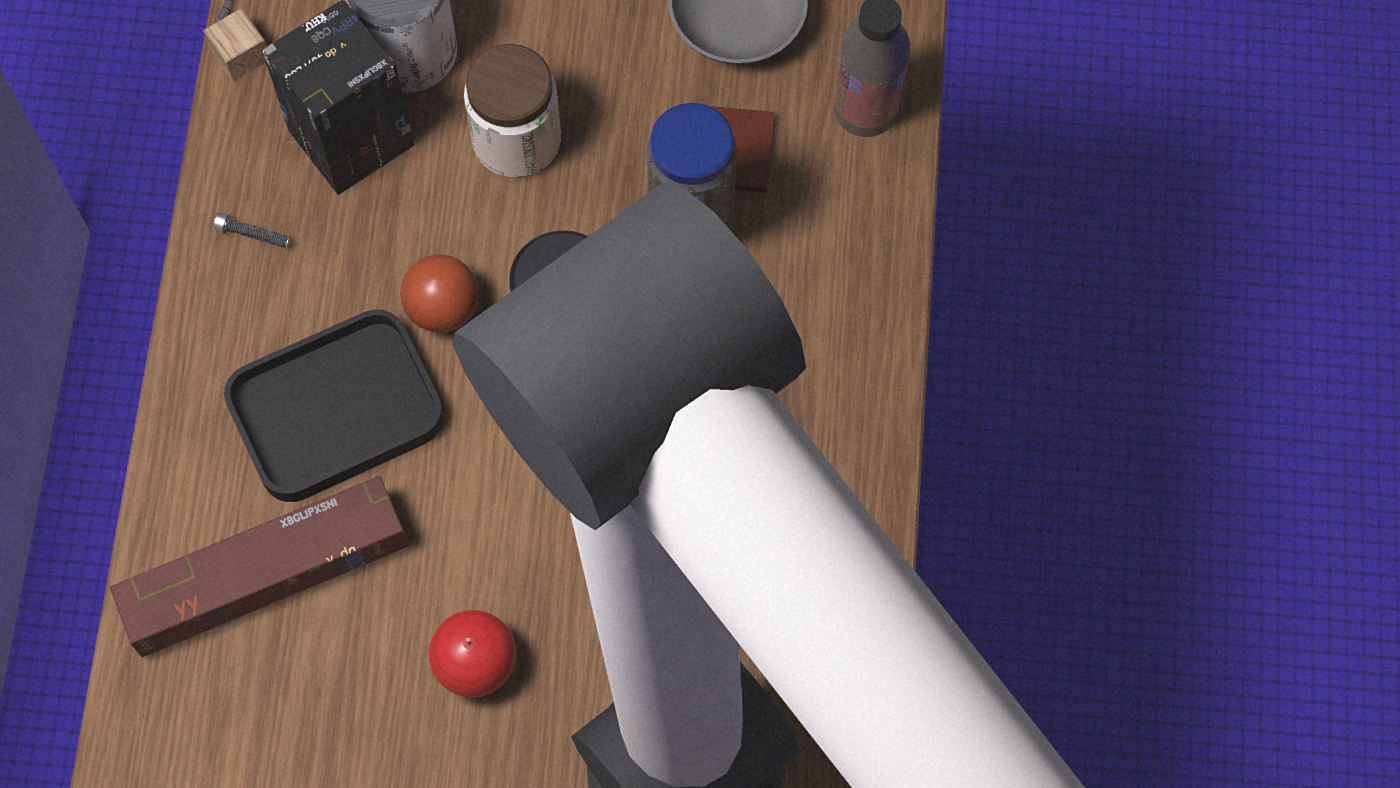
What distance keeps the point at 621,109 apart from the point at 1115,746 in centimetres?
88.8

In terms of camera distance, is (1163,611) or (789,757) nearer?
(789,757)

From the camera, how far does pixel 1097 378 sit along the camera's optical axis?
97.90 inches

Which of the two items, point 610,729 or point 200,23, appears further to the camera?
point 200,23

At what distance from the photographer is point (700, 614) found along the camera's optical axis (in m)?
1.226

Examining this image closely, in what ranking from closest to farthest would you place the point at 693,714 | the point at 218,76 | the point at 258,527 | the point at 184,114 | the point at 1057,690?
the point at 693,714 < the point at 258,527 < the point at 218,76 < the point at 1057,690 < the point at 184,114

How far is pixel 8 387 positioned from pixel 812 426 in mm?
920

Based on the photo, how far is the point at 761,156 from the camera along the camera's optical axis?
71.62 inches

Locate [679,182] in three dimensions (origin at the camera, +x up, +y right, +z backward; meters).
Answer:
(0.147, -0.014, -1.676)

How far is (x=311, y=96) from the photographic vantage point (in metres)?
1.699

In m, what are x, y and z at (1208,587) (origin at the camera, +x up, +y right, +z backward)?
(-0.193, 0.506, -2.409)

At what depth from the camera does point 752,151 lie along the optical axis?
5.973 ft

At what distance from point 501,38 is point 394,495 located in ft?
1.233

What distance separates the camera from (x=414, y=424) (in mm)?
1747

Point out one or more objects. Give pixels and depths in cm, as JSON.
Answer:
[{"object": "block", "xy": [236, 44], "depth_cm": 182.0}, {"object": "jar", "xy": [512, 110], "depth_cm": 173.4}]

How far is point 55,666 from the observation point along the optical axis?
2.370m

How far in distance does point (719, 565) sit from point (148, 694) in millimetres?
813

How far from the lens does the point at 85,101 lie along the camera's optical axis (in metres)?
2.588
